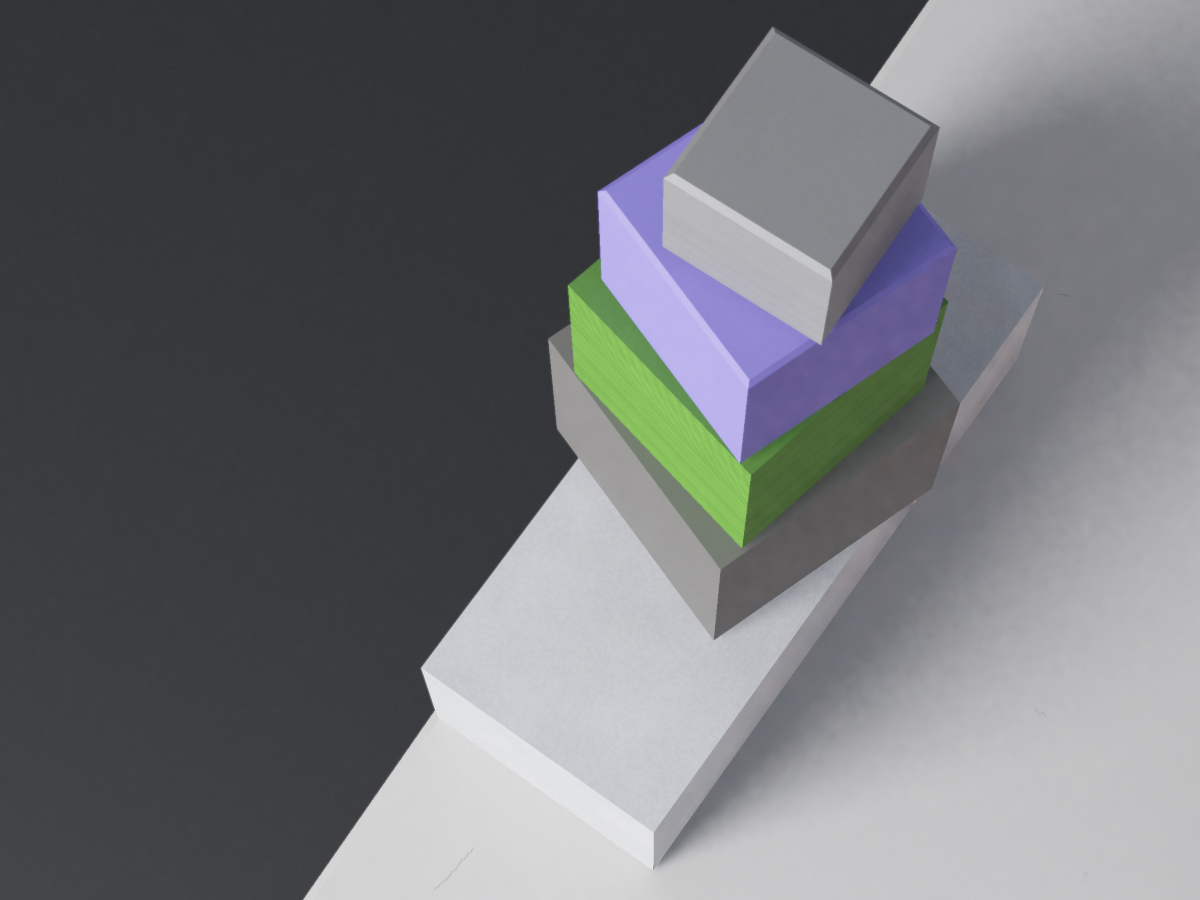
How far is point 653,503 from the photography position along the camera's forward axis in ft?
1.61

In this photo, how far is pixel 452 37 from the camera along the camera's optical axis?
1336mm

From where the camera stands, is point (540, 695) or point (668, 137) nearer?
point (540, 695)

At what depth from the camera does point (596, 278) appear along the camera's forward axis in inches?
17.44

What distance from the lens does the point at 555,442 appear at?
1.27 metres

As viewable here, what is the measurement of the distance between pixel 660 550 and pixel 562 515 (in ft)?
0.08

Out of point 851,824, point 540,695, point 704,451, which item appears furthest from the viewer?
point 851,824

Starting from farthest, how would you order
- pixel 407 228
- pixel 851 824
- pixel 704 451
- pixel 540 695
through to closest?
pixel 407 228, pixel 851 824, pixel 540 695, pixel 704 451

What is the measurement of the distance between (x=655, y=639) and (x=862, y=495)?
5.2 centimetres

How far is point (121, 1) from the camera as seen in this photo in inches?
52.94

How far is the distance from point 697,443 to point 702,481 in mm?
17

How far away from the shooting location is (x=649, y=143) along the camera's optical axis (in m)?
1.32

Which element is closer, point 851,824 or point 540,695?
point 540,695

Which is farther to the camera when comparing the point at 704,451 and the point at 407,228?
the point at 407,228

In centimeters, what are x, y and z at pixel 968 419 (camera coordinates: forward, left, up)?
(56.7, -7.4, 0.6)

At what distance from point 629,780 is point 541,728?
1.9 centimetres

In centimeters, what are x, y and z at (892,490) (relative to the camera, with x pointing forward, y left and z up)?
(50.7, -5.2, -0.7)

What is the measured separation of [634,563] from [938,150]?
128mm

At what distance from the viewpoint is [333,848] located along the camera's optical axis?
48.09 inches

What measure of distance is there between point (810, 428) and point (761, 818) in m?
0.14

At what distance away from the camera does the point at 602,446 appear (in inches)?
19.73

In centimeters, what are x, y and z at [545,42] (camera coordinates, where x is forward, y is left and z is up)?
(133.5, 2.6, 19.2)

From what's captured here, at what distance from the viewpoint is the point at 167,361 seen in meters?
1.29
